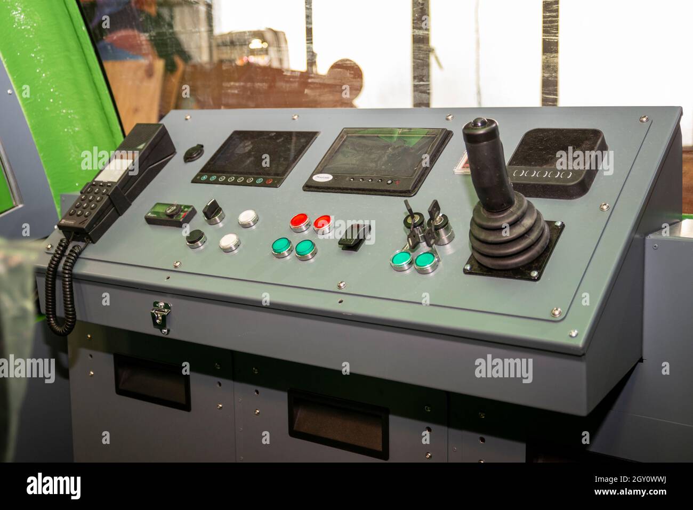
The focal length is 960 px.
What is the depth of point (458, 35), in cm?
143.3
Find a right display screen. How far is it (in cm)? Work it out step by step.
Pixel: (378, 161)
Edges: (304, 186), (449, 137)
Apparent size = √((449 - 304)² + (186 - 137)²) = 153 px
Actual size ≈ 19.1 cm
Distance = focal length · actual size / apparent size = 960 · 19.1 / 153 = 119.8 cm
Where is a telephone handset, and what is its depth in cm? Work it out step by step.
Pixel: (104, 209)
Edges: (46, 320), (154, 124)
Apparent size = √((154 - 46)² + (320 - 124)²) = 224 px
Actual size ≈ 30.3 cm
Distance = focal length · actual size / apparent size = 960 · 30.3 / 224 = 129.9 cm
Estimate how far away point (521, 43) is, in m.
1.379
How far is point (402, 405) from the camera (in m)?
1.162
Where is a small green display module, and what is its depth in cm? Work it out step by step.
Pixel: (170, 214)
Edges: (144, 216), (196, 211)
Apparent size = √((196 - 144)² + (216 - 211)²) = 52 px
Actual size ≈ 6.8 cm
Distance = focal length · actual size / apparent size = 960 · 6.8 / 52 = 125.5 cm
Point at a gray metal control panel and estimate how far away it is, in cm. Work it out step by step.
Pixel: (368, 286)
Edges: (48, 253), (639, 262)
Apparent size = √((639 - 48)² + (262 - 253)²) = 591 px
Actual size ≈ 66.7 cm
Distance = focal length · actual size / apparent size = 960 · 66.7 / 591 = 108.3 cm
